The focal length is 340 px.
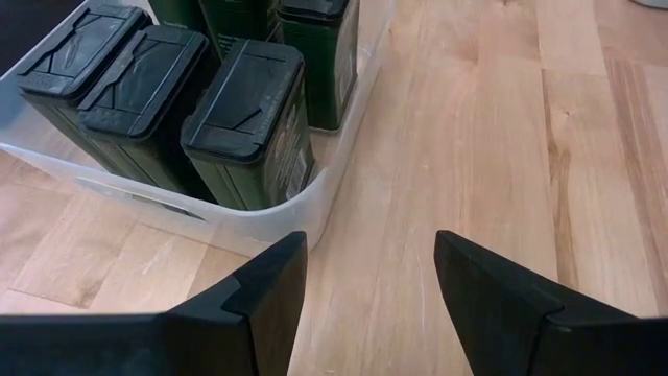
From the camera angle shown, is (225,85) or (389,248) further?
(389,248)

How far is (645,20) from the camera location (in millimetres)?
277

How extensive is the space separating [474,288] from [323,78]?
0.132 metres

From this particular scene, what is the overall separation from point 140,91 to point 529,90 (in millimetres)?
243

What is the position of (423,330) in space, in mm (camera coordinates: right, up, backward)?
(42, -67, -164)

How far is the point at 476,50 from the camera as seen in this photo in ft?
0.853

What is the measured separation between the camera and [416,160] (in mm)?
211

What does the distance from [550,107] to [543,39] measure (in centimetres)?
7.3

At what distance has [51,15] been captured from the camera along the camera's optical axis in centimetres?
24.2

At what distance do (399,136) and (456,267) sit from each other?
0.476 ft

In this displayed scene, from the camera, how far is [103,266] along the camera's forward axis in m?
0.181

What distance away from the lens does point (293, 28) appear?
6.09 inches

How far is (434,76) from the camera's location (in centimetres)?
24.6

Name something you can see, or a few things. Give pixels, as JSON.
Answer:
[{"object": "clear tray", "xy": [261, 226]}]

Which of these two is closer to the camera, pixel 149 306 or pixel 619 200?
pixel 149 306

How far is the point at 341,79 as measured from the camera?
0.622 feet

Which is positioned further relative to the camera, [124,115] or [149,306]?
[149,306]

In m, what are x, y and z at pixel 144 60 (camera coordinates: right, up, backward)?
(-0.076, 0.052, -0.132)
